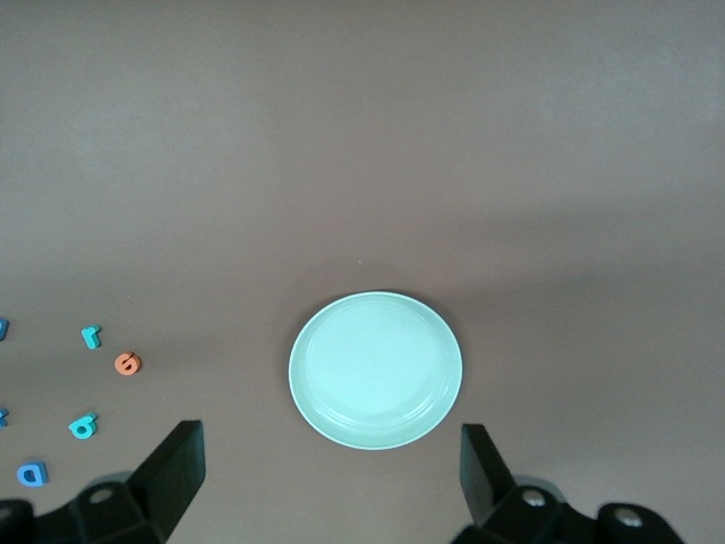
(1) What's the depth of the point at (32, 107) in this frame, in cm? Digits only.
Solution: 44.3
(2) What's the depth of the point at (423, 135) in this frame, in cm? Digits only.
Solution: 46.0
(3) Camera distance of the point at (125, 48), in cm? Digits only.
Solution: 43.2
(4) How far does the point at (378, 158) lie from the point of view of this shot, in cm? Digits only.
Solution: 46.4
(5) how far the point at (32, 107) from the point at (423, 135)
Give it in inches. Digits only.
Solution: 15.8
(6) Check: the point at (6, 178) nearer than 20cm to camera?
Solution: no
